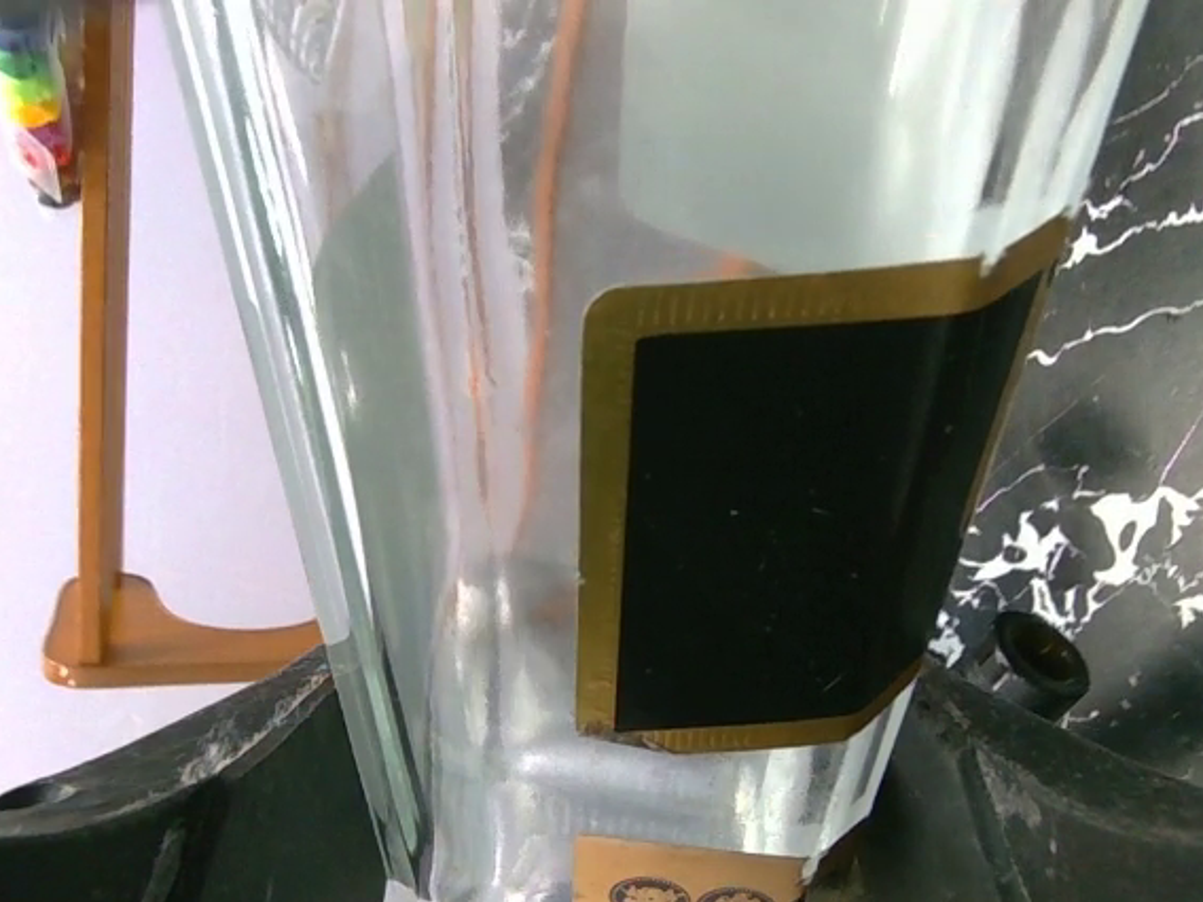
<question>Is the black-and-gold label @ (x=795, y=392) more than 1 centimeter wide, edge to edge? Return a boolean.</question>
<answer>true</answer>
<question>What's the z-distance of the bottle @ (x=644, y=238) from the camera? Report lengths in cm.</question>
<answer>About 6.1 centimeters.</answer>
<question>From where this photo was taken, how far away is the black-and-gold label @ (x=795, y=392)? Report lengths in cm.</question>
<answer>6.6 centimeters from the camera.</answer>
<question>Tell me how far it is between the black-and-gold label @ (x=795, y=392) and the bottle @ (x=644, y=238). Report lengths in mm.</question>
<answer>About 15 millimeters, straight-line.</answer>
